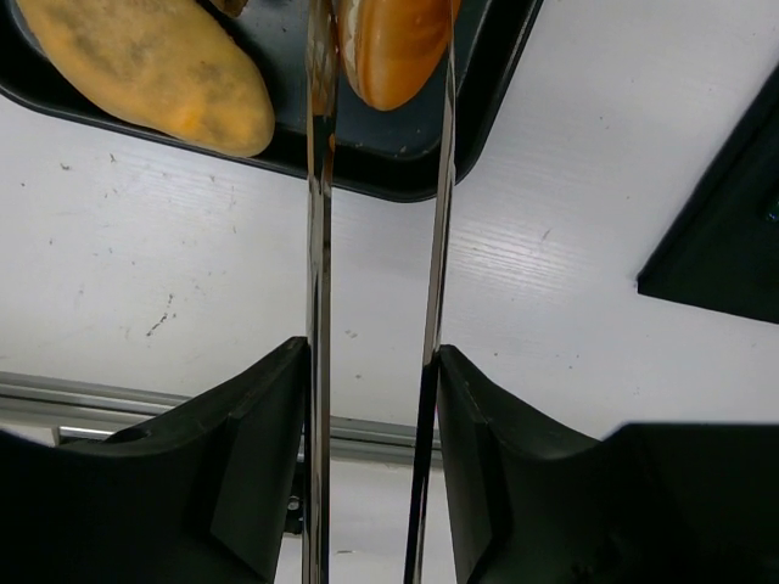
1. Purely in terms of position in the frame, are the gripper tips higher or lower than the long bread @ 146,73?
lower
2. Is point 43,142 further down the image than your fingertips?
no
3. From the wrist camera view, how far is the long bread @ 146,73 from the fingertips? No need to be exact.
15 centimetres
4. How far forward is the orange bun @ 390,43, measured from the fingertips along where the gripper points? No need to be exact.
11 centimetres
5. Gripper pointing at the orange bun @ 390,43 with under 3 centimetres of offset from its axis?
no
